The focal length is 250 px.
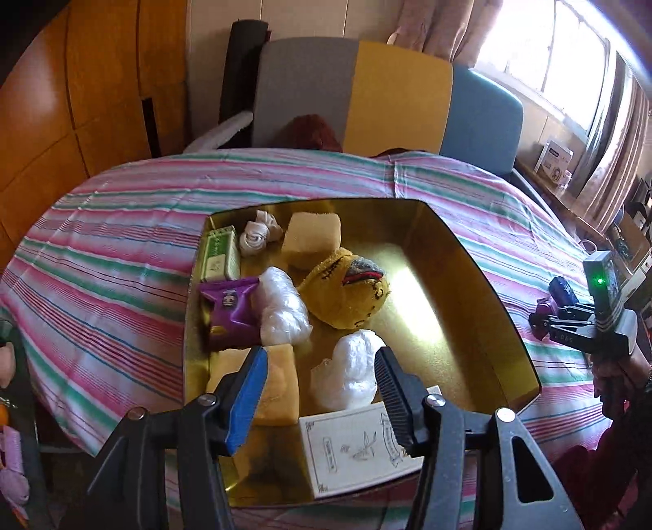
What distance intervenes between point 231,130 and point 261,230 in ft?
2.233

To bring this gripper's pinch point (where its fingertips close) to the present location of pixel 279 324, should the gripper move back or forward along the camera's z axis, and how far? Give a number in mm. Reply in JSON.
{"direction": "forward", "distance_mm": 56}

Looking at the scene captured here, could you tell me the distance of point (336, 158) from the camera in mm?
462

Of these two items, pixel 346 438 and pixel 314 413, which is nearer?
pixel 346 438

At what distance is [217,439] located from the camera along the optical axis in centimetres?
6.1

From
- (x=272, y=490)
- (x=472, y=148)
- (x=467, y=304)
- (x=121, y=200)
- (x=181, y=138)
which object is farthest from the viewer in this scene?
(x=181, y=138)

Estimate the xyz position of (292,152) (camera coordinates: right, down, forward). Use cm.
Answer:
(-5.9, -27.2, 46.4)

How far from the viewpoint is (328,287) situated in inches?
8.35

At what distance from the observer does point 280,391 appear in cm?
15.9

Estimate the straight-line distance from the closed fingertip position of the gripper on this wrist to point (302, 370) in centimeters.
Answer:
8.7

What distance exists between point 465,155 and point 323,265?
0.952 meters

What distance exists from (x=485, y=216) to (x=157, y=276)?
1.851 ft

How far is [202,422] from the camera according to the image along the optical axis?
0.063 m

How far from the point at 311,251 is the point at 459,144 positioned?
36.38 inches

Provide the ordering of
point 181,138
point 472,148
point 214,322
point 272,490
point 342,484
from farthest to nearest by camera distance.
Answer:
point 181,138, point 472,148, point 214,322, point 272,490, point 342,484

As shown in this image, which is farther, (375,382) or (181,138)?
(181,138)

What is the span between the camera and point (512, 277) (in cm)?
31.7

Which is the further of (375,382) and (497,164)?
(497,164)

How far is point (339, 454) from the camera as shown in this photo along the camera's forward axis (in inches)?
4.67

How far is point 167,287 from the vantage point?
250 millimetres

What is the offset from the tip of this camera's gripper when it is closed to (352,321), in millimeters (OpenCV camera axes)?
(26, -5, 75)

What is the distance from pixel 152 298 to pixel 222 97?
105.1 cm

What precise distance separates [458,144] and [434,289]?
2.779 ft

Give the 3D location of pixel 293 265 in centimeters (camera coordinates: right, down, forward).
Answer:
(-2.7, -2.0, 25.2)

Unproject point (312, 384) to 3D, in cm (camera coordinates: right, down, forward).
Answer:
(-0.6, 7.7, 18.4)

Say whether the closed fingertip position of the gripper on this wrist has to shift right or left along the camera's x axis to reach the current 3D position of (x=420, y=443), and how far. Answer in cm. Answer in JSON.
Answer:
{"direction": "right", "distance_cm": 3.1}

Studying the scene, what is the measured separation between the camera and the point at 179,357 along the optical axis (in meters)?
0.200
